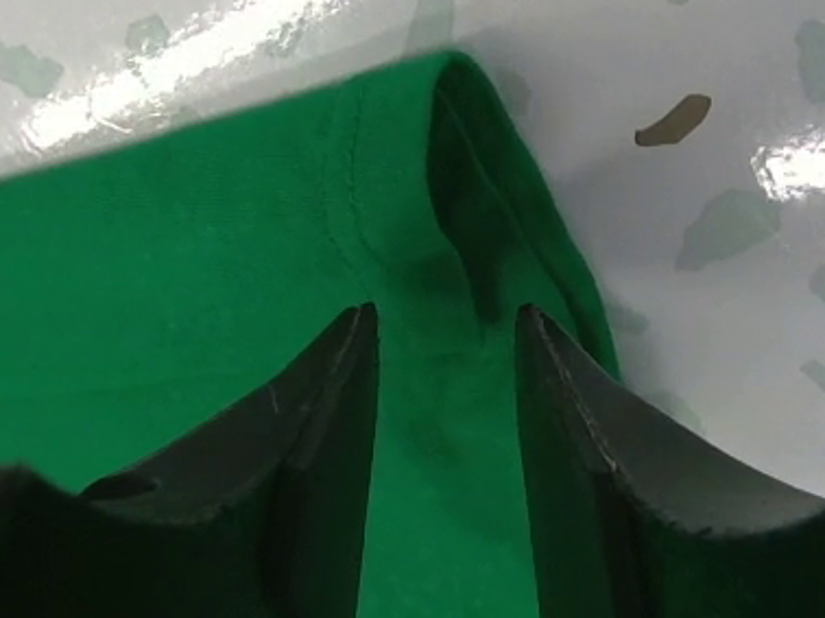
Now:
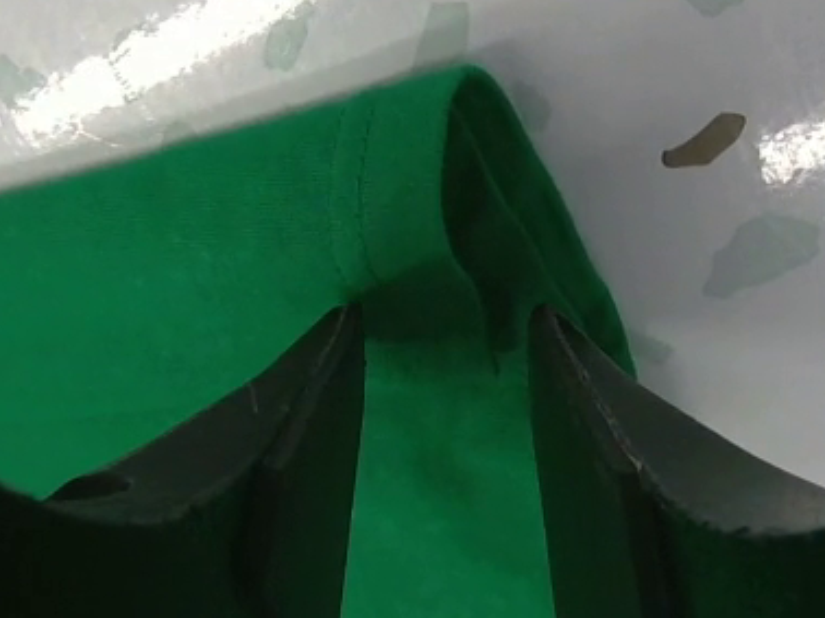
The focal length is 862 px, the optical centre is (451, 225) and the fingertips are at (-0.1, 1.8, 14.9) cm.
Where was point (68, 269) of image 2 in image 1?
[81, 247]
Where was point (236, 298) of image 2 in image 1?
[238, 272]
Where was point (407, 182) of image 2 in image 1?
[395, 159]
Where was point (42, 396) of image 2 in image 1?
[54, 370]
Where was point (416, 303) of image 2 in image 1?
[406, 276]
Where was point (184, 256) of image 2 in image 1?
[189, 231]
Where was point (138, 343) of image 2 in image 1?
[145, 318]
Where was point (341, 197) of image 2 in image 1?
[335, 173]
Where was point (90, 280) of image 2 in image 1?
[101, 258]
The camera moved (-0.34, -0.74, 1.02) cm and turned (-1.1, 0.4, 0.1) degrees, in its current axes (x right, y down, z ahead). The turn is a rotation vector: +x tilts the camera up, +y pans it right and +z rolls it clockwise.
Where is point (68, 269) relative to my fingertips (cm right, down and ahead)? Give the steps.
In image 1: (81, 247)
Lens distortion: small
With the camera's turn undone = (81, 247) rotated by (1.1, -0.4, -0.1) degrees = (74, 231)
Shift in y = 231 - 269 = -38 px
Pixels from centre = 231 - 225 = 6 px
Depth = (focal length * move down - pixels from centre * move ahead) / shift = (862 * (-0.74) - 6 * 1.02) / (-38) = (-637.88 - 6.12) / (-38) = -644 / (-38) = 16.9 cm
Right of the camera = (x - centre x) * depth / focal length = (68 - 451) * 16.9 / 862 = -7.5 cm
Down from the camera = (y - centre y) * depth / focal length = (269 - 225) * 16.9 / 862 = 0.9 cm
Offset = (right, down, depth) - fingertips = (-7.5, 0.9, 16.9) - (-0.1, 1.8, 14.9) = (-7.4, -0.9, 2.0) cm
Between the fingers? no
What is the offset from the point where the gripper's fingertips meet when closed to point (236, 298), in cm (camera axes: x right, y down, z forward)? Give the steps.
In image 1: (238, 272)
Lens distortion: small
With the camera's turn undone = (238, 272) rotated by (1.1, -0.4, -0.1) degrees = (232, 256)
Shift in y = 256 - 298 = -42 px
Pixels from centre = 256 - 225 = 31 px
Depth = (focal length * move down - pixels from centre * move ahead) / shift = (862 * (-0.74) - 31 * 1.02) / (-42) = (-637.88 - 31.62) / (-42) = -669.5 / (-42) = 15.9 cm
Right of the camera = (x - centre x) * depth / focal length = (236 - 451) * 15.9 / 862 = -4.0 cm
Down from the camera = (y - centre y) * depth / focal length = (298 - 225) * 15.9 / 862 = 1.3 cm
Offset = (right, down, depth) - fingertips = (-4.0, 1.3, 15.9) - (-0.1, 1.8, 14.9) = (-3.9, -0.5, 1.0) cm
Between the fingers? maybe
